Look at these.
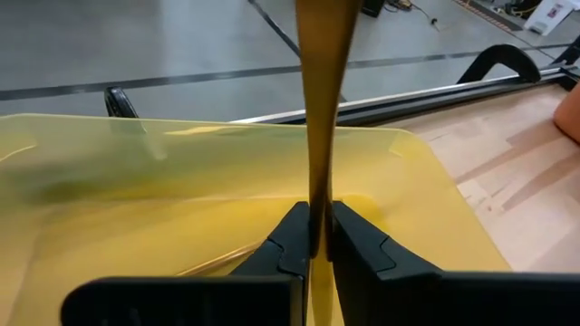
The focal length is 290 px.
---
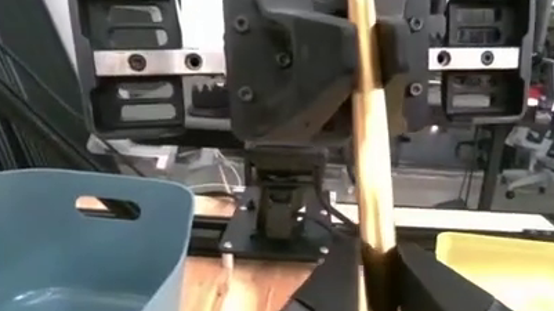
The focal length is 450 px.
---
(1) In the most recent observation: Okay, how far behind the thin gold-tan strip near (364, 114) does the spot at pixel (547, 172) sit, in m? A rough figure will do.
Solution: 2.9 metres
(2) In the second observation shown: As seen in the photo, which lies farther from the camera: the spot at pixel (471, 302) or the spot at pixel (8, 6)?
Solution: the spot at pixel (8, 6)
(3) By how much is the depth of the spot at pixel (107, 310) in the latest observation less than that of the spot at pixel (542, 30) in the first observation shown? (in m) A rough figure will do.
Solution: 2.8 metres
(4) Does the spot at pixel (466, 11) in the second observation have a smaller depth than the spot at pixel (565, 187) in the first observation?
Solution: yes
